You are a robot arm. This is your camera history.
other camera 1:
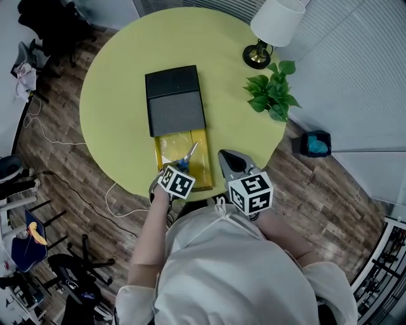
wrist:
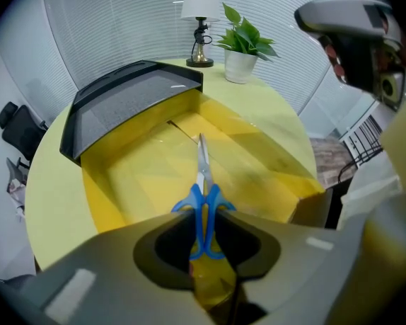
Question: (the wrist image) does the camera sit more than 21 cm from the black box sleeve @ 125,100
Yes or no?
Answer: No

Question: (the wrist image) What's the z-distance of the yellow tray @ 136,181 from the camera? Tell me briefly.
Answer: The depth of the yellow tray @ 136,181 is 12.3 cm.

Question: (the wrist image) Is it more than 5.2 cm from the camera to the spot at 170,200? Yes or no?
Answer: Yes

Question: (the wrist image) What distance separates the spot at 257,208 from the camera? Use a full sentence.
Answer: The spot at 257,208 lies at roughly 11.6 cm from the camera.

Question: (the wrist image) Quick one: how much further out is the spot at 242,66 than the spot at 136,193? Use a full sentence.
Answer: The camera's distance to the spot at 242,66 is greater than its distance to the spot at 136,193 by 11.6 cm.

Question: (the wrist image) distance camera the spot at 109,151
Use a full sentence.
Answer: The camera is separated from the spot at 109,151 by 12.4 cm.

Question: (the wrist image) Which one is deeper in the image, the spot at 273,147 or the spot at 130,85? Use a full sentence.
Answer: Of the spot at 130,85 and the spot at 273,147, the more remote from the camera is the spot at 130,85.

